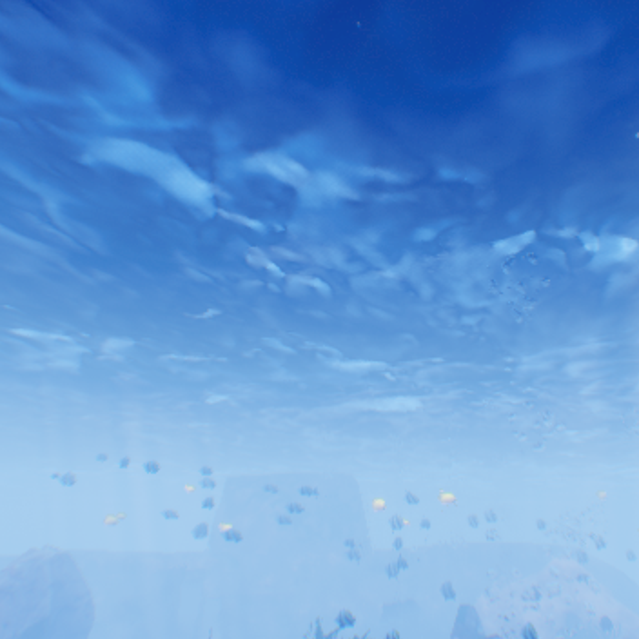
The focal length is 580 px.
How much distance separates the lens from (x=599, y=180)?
1069 centimetres

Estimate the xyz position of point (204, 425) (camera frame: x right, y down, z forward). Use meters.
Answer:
(-6.69, 6.13, 37.42)

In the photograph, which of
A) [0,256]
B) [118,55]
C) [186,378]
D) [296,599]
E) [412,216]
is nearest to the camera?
[118,55]

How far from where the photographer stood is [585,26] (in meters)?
7.31

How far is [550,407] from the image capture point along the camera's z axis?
29351mm

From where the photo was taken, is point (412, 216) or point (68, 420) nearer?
point (412, 216)

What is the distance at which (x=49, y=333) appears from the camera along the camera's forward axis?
856 inches

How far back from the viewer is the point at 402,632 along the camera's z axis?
36388 millimetres

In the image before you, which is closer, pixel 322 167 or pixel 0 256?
pixel 322 167

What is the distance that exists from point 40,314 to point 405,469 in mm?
41027

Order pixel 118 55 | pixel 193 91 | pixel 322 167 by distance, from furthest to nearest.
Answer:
pixel 322 167 → pixel 193 91 → pixel 118 55

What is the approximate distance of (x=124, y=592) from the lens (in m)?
37.6

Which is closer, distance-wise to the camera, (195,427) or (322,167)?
(322,167)

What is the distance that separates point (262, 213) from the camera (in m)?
12.9

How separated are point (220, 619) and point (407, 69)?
33855 millimetres

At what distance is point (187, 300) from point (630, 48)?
13839 mm

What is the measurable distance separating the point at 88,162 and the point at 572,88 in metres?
9.00

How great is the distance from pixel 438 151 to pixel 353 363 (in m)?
14.2

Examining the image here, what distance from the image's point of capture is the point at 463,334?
64.5ft

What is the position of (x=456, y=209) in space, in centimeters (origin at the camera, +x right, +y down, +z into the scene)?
(300, -241, 1213)

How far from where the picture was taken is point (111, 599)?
122 feet

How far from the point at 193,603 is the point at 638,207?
135 feet

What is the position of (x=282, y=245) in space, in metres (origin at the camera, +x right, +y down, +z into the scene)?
(-0.85, -1.87, 14.33)
